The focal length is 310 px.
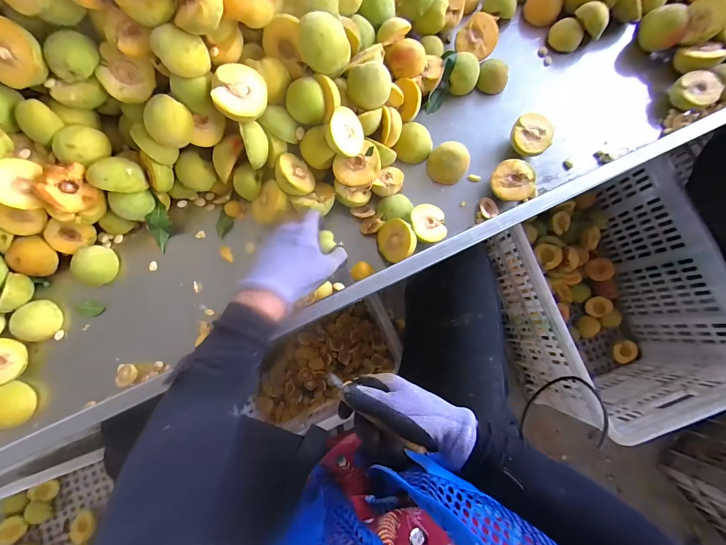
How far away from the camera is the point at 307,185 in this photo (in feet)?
1.423

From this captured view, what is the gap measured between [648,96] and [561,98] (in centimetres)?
14.7

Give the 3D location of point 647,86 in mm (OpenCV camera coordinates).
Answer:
(492, -321, 537)

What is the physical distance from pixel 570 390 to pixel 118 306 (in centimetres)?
81.6

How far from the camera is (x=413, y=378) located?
0.515 metres

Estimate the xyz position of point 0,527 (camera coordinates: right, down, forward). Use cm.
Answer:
(-82.3, 58.0, 70.7)

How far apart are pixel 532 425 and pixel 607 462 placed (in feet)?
0.692

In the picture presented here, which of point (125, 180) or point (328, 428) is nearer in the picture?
point (125, 180)

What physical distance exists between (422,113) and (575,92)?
0.272 m

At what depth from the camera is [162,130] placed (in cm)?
36.5

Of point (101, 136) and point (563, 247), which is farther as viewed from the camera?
point (563, 247)

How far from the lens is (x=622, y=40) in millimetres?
554

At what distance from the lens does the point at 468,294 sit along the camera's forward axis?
473 millimetres

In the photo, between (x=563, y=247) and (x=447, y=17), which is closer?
(x=447, y=17)

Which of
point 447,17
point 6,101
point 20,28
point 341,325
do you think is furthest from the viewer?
point 341,325

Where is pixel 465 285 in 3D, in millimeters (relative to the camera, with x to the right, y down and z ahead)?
(157, 20, 476)

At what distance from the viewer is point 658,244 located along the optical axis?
0.707 m

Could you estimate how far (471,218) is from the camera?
1.578ft

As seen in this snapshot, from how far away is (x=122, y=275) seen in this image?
1.509 ft

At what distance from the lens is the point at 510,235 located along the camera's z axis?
2.164 feet

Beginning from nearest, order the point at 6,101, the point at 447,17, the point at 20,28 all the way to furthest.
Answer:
the point at 20,28, the point at 6,101, the point at 447,17

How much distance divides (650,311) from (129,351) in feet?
3.661

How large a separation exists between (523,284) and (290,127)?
56.2 centimetres
